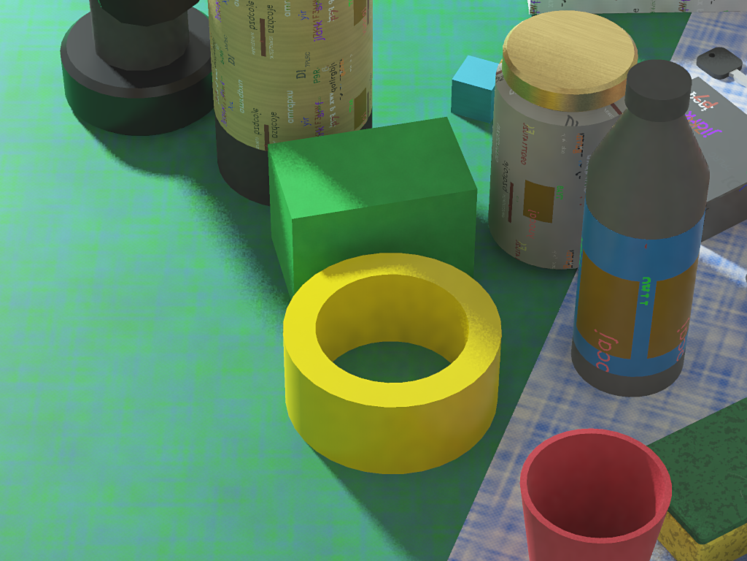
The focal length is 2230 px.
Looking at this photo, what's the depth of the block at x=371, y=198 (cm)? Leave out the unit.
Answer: 114.0
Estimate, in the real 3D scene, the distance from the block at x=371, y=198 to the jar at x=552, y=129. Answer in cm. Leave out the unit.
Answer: 9.9
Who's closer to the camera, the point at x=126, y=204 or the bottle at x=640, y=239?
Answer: bottle at x=640, y=239
